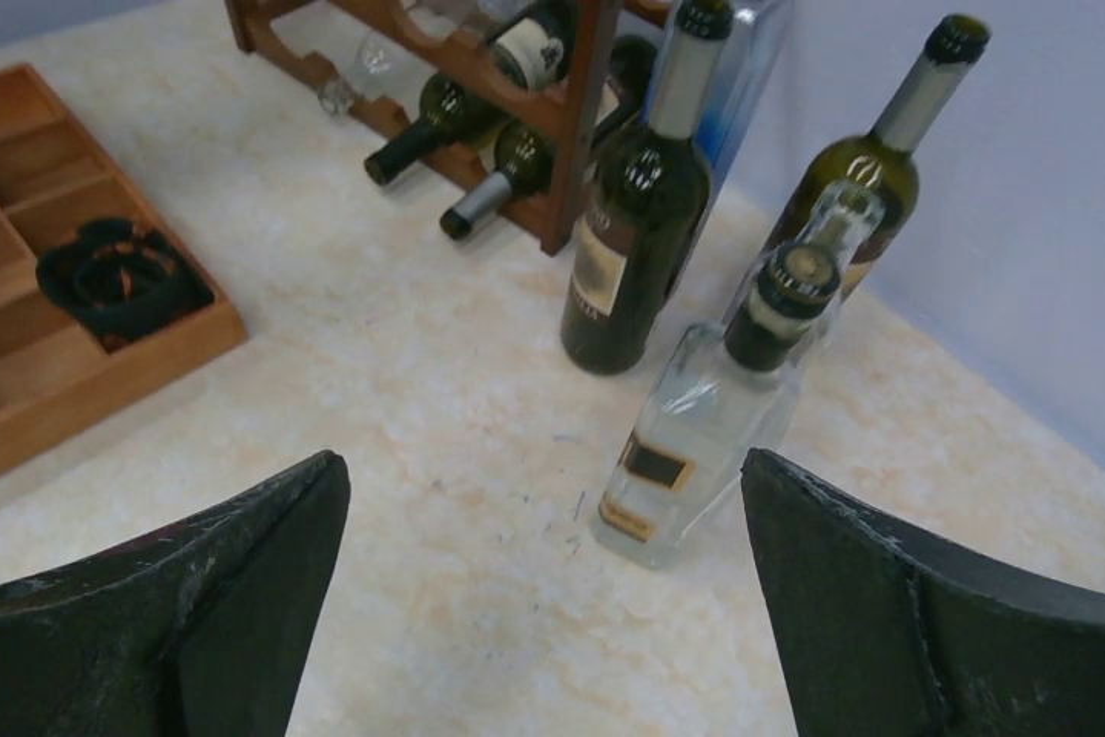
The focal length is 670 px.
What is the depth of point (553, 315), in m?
0.57
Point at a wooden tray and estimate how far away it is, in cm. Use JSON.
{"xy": [19, 380], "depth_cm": 47.4}
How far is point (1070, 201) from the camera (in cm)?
49.9
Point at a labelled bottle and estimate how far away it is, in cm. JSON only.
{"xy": [867, 160], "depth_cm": 40.6}
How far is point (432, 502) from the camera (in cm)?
47.0
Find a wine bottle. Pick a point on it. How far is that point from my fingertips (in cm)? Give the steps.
Where the fingertips would meet: at (546, 465), depth ≈ 14.9 cm
Wine bottle: at (651, 188), depth ≈ 38.6 cm
Forward = object depth - fingertip depth = 38.6 - 14.9 = 23.7 cm
Right of the fingertips ≈ 5.5 cm
Down from the fingertips ≈ -12.8 cm
Straight-line distance = √(forward² + right² + down²) = √(23.7² + 5.5² + (-12.8)²) = 27.5 cm
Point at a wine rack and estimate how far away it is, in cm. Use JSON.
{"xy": [560, 108], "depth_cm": 49.6}
